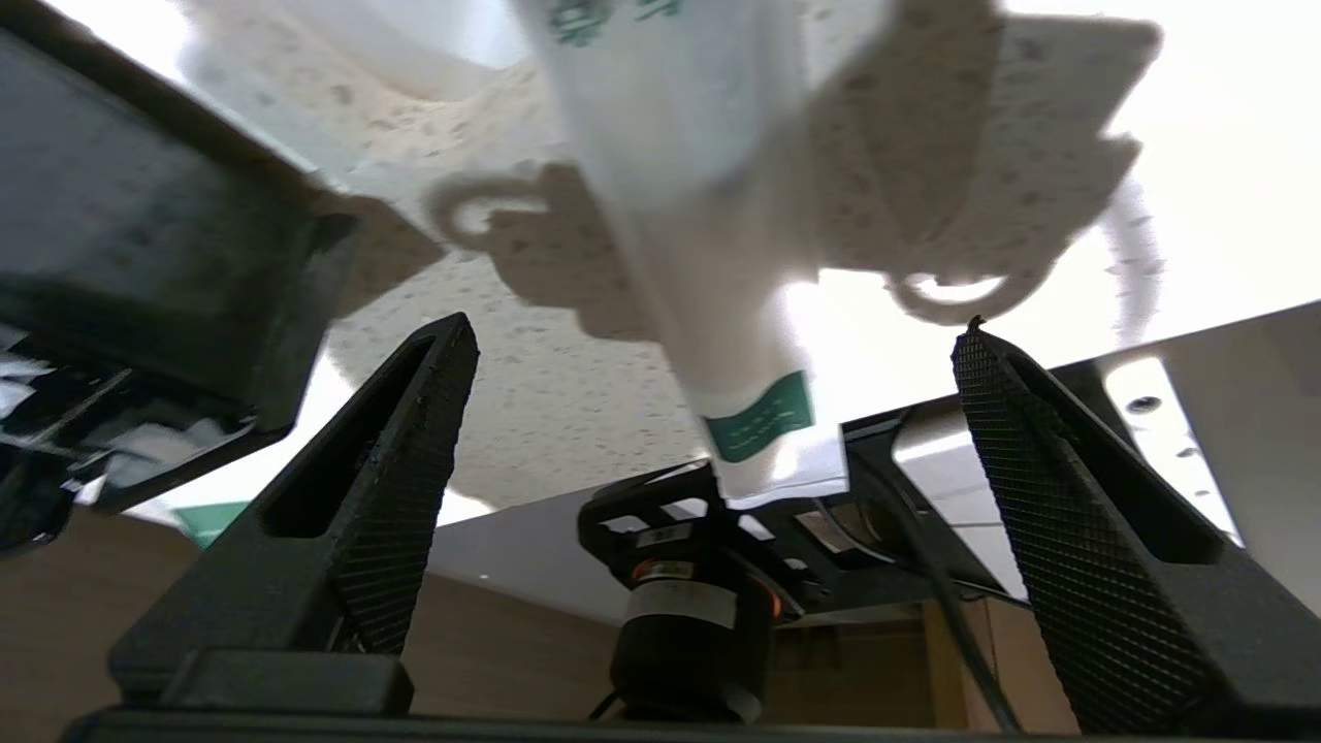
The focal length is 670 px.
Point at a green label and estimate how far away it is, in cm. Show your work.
Location: (745, 431)
Edges: (714, 443), (807, 396)
Size in pixels = sqrt((807 - 714)^2 + (443 - 396)^2) = 104 px
Actual size ≈ 2.7 cm
Depth = focal length * actual size / size in pixels = 670 * 2.7 / 104 = 17.4 cm
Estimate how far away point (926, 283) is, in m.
0.139
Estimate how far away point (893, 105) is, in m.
0.104
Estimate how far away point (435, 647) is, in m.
1.382
